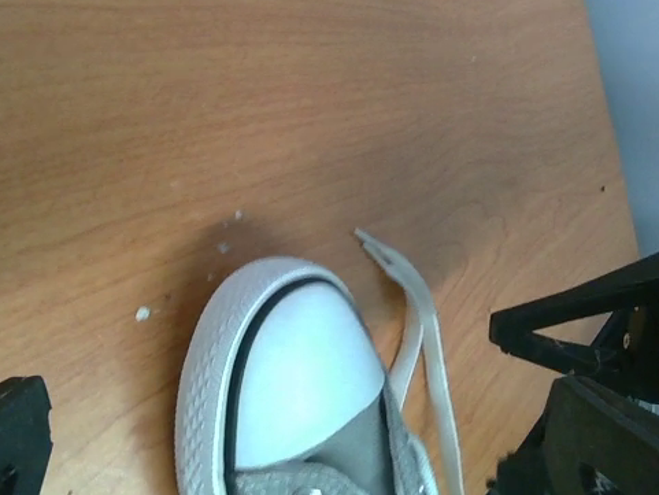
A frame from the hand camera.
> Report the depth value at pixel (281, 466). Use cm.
17.4cm
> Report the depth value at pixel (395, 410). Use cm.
20.4cm
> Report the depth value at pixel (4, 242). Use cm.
15.0cm
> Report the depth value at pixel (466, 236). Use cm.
34.0cm
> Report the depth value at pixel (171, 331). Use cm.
18.8cm
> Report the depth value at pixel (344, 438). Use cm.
18.4cm
